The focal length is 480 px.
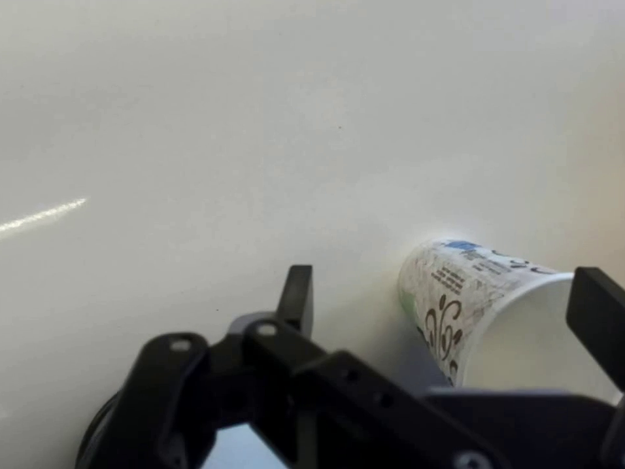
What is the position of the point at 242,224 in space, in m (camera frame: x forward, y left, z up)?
(0.280, 0.040, 0.006)

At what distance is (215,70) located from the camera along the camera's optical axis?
25.5cm

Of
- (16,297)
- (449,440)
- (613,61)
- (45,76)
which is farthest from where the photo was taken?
(613,61)

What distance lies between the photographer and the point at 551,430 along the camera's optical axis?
0.08m

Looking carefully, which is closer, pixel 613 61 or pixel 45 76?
pixel 45 76

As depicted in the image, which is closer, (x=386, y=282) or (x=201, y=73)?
(x=201, y=73)

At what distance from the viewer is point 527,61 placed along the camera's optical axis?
0.28m

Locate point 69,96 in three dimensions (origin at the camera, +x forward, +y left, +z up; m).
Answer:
(0.247, 0.119, 0.068)

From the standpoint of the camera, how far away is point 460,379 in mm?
202

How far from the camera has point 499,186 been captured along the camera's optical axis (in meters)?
0.30

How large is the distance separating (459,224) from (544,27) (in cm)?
13.0

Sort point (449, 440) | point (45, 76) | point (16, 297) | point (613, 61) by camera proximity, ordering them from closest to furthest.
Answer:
point (449, 440) < point (45, 76) < point (16, 297) < point (613, 61)

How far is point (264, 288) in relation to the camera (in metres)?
0.29

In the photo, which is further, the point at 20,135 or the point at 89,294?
the point at 89,294

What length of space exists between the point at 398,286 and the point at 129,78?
194mm

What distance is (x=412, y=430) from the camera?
2.91 inches

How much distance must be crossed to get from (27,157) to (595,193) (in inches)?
13.60

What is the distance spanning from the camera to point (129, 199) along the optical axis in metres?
0.27

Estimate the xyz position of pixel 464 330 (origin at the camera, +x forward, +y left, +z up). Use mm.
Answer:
(206, -67, -42)

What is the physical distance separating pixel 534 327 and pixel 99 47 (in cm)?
25.8

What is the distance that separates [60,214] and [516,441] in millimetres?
249

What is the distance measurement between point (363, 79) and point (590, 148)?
0.17 metres

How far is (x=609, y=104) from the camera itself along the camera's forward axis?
0.996 feet
